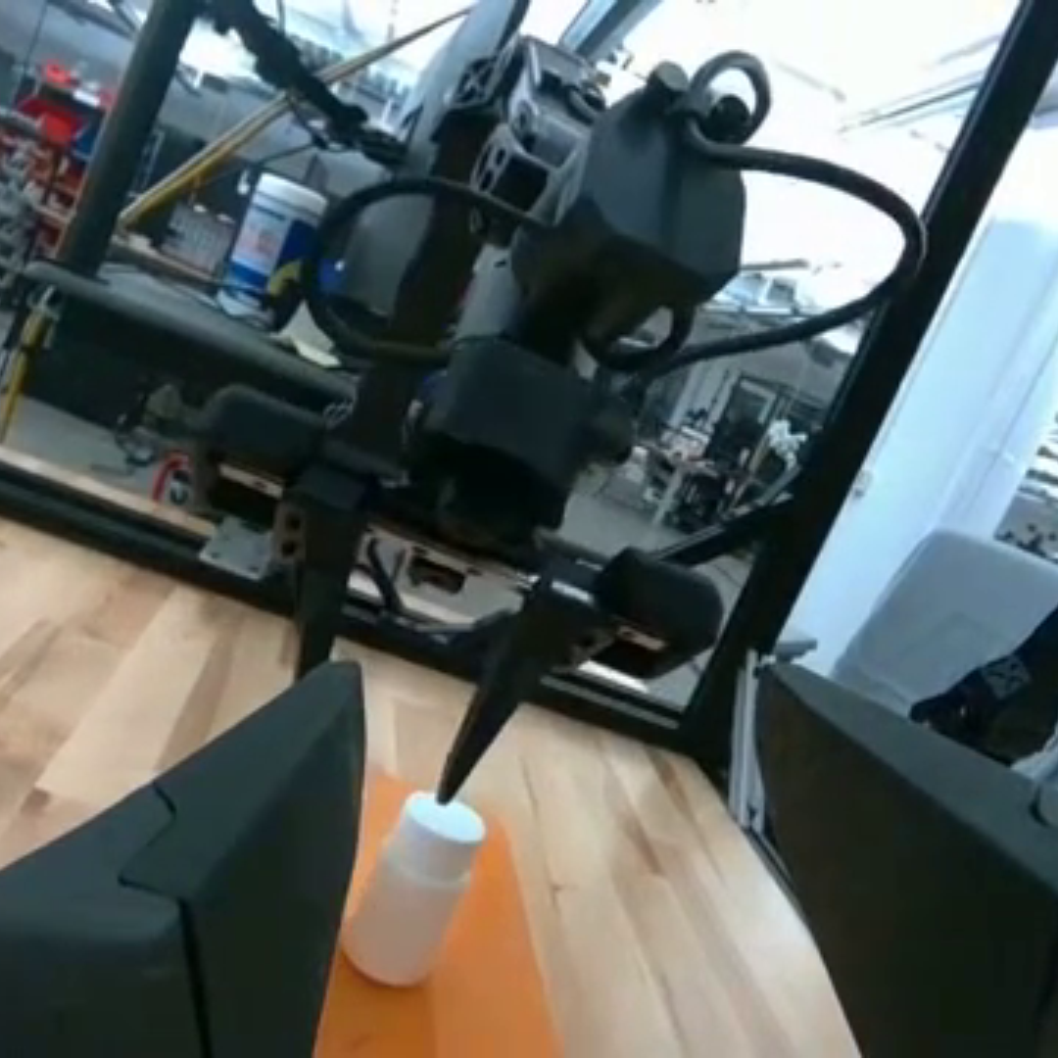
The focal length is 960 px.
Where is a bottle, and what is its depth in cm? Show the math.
Pixel: (395, 930)
Edges: (373, 979), (457, 804)
Apparent size = √((457 - 373)² + (979 - 804)²) = 194 px
True size ≈ 7.9 cm
Distance = focal length · true size / apparent size = 960 · 7.9 / 194 = 39.1 cm
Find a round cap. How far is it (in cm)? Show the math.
Pixel: (433, 841)
Edges: (401, 819), (475, 854)
Apparent size = √((475 - 401)² + (854 - 819)²) = 82 px
True size ≈ 3.4 cm
Distance = focal length · true size / apparent size = 960 · 3.4 / 82 = 39.8 cm
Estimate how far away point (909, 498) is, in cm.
374.9
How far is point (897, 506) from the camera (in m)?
3.771
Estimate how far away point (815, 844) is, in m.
0.091
